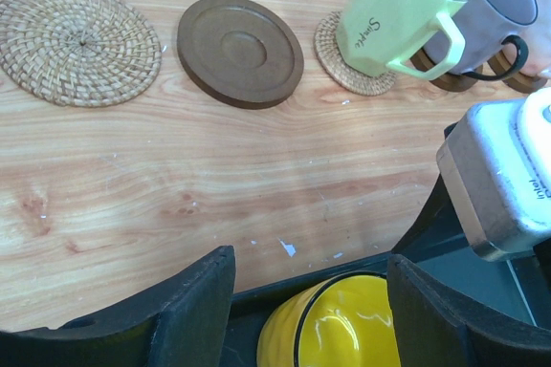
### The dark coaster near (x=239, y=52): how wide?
10.8 cm.

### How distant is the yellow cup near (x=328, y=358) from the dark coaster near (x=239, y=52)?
26.1 cm.

